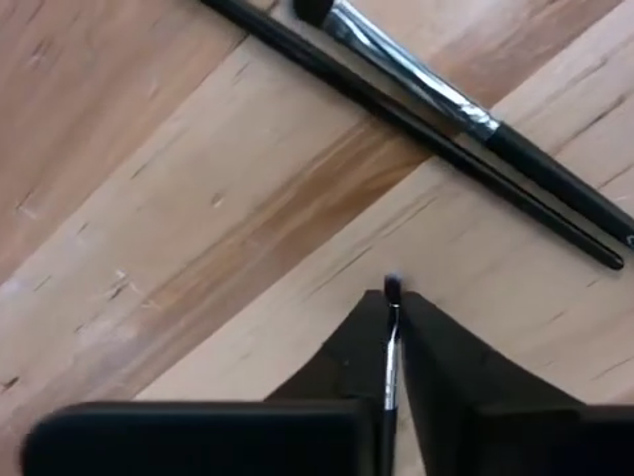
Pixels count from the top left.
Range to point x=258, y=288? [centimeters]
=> Around 10.2 centimeters.
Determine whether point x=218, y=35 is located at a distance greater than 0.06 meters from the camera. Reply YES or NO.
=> YES.
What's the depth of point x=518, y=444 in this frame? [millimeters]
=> 43 millimeters.
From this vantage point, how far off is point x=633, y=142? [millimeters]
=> 86 millimeters.
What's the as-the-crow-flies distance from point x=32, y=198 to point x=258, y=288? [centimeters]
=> About 5.2 centimeters apart.
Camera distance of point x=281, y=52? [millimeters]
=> Point x=281, y=52 sits about 83 millimeters away.
